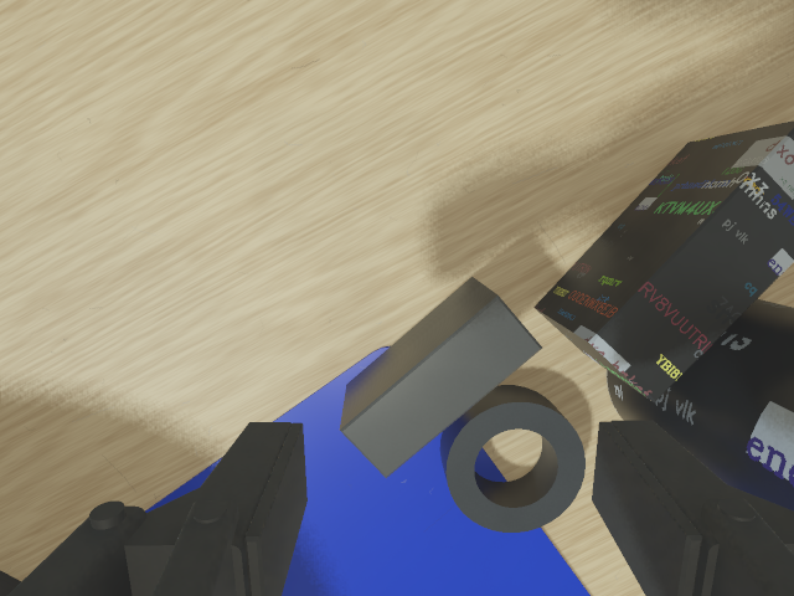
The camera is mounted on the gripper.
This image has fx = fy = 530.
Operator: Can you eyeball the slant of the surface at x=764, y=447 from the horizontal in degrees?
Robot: About 90 deg.
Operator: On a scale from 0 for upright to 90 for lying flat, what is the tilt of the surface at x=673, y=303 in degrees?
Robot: About 90 deg.
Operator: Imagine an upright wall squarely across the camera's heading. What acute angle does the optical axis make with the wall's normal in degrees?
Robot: About 80 deg.
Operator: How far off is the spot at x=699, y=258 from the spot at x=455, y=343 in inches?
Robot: About 2.9 inches.
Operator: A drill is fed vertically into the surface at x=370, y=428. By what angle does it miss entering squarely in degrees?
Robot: About 0 deg.
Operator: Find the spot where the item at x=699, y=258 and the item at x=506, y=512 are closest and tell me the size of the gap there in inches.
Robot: About 0.9 inches.
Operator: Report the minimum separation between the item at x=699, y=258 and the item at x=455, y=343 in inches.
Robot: About 0.4 inches.
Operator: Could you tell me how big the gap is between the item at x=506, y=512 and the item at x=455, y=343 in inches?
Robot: About 0.6 inches.
